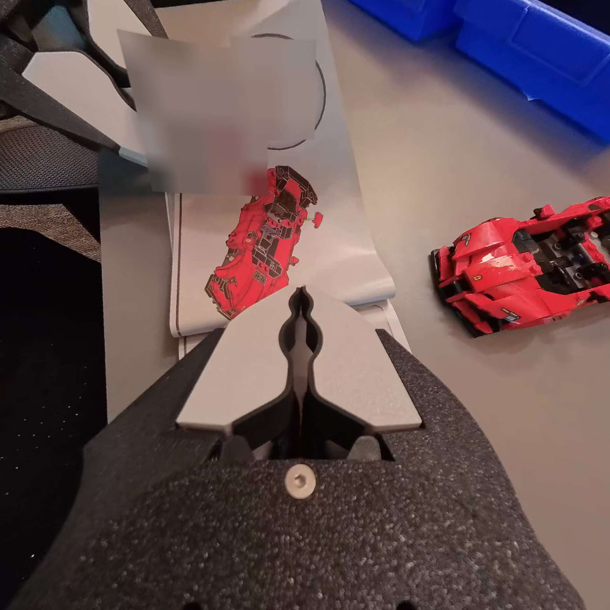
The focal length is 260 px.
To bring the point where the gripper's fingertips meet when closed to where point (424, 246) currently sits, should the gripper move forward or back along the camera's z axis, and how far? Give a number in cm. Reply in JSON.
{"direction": "forward", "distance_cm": 3.9}

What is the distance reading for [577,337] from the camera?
0.166 metres

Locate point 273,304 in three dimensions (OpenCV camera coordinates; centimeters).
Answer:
(-1.4, 0.0, 10.9)

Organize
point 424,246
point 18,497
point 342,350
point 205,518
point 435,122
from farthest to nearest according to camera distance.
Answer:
point 435,122
point 424,246
point 18,497
point 342,350
point 205,518

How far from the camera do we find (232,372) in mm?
78

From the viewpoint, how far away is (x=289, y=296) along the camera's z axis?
0.115 metres

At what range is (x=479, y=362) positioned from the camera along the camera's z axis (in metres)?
0.155

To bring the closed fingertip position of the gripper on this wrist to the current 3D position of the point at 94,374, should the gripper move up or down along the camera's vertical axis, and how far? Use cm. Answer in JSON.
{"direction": "down", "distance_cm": 4.6}

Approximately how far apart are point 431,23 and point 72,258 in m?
0.394

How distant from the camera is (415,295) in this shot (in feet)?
0.552

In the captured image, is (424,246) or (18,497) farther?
(424,246)

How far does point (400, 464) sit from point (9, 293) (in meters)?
0.209

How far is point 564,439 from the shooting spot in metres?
0.143

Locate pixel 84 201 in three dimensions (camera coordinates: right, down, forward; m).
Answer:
(-0.201, -0.094, 0.233)

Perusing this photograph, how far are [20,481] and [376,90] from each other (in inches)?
14.52

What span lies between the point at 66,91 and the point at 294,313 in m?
0.155

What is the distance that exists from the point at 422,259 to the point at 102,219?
0.715ft

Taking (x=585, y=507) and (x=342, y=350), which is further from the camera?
(x=585, y=507)

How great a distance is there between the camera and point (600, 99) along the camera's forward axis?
0.690 feet

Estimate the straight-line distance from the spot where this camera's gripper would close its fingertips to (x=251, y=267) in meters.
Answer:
0.037

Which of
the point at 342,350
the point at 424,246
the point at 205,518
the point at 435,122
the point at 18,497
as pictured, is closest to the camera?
the point at 205,518

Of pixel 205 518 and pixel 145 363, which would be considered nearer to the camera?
pixel 205 518

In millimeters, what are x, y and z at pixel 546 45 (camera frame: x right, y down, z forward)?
(202, -217, 214)

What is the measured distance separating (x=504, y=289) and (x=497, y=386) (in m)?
0.057

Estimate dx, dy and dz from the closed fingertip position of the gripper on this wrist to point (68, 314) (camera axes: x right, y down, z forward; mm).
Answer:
(-134, 14, 3)

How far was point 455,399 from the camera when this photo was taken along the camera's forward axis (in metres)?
0.071

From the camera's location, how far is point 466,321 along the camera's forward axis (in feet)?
0.530
